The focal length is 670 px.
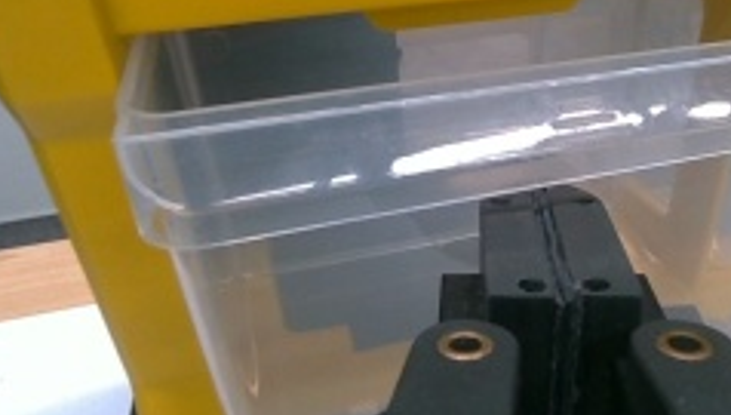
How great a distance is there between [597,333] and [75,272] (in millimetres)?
393

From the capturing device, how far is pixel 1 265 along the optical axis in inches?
17.20

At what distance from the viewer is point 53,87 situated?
10.2cm

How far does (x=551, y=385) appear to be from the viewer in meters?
0.082

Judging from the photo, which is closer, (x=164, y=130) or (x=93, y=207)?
(x=164, y=130)

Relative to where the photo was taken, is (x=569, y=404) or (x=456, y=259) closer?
(x=569, y=404)

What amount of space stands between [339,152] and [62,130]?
0.163 feet

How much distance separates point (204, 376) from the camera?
0.140m

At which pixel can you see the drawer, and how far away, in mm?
(492,139), 83 mm

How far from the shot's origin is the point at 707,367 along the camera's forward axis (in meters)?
0.065

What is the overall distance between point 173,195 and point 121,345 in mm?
67

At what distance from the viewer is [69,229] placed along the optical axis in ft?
0.395

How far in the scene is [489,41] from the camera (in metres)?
0.123

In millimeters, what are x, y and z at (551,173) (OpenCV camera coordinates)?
(25, -5, 87)

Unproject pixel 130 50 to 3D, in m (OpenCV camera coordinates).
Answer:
(-0.035, -0.024, 0.105)

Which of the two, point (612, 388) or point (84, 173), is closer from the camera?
point (612, 388)

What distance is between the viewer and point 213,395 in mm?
139

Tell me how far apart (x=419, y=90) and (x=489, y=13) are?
0.043 metres
